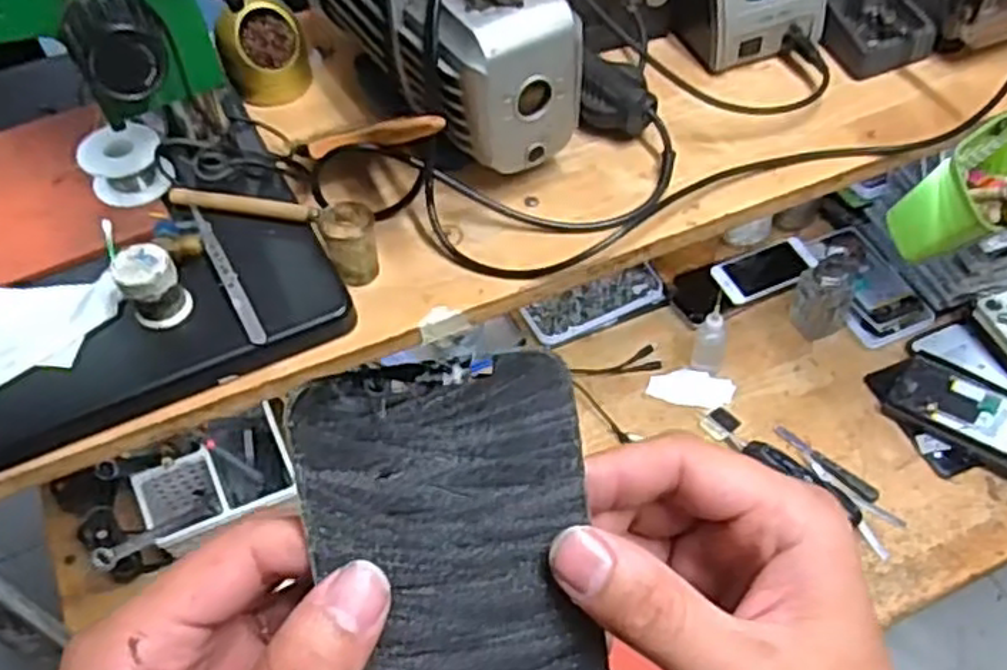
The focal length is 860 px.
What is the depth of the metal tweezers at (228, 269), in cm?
57.1
